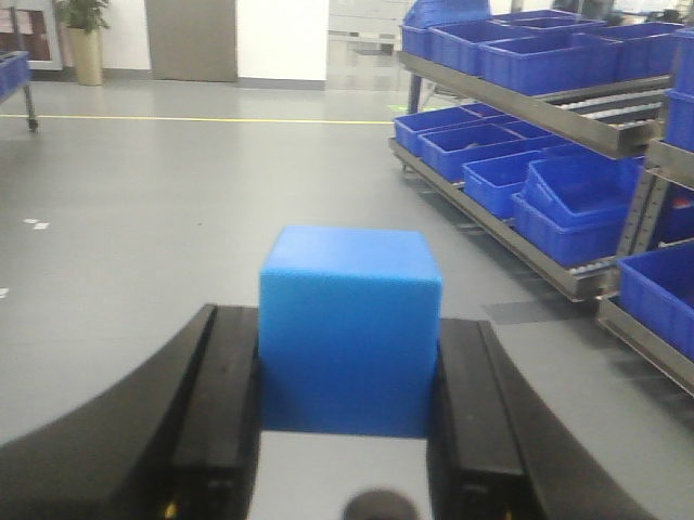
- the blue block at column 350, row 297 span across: 3.3 cm
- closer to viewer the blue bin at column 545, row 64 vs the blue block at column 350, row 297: the blue block
